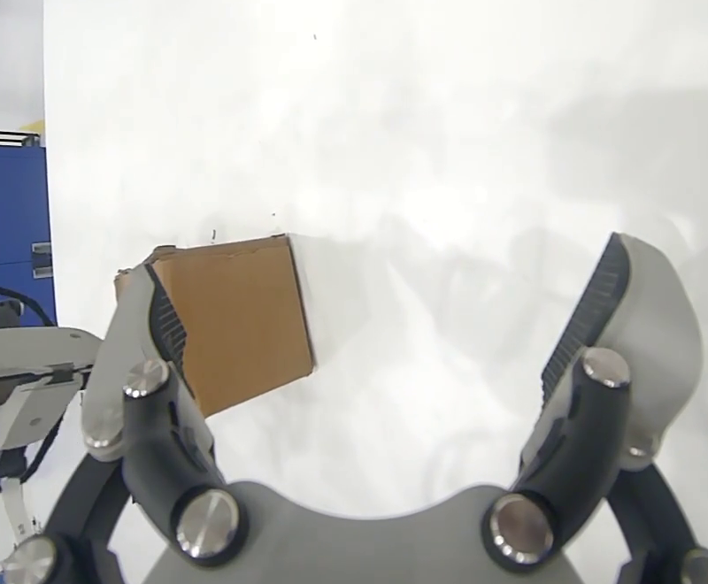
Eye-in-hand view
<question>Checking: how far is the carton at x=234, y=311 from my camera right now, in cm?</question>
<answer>~22.9 cm</answer>
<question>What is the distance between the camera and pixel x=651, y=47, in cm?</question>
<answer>~12.9 cm</answer>
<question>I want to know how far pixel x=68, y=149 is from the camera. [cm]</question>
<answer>~54.7 cm</answer>
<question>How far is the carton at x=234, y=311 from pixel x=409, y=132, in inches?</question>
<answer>~5.1 in</answer>
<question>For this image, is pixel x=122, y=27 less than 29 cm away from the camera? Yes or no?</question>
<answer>no</answer>
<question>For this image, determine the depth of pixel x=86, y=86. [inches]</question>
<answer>~18.9 in</answer>
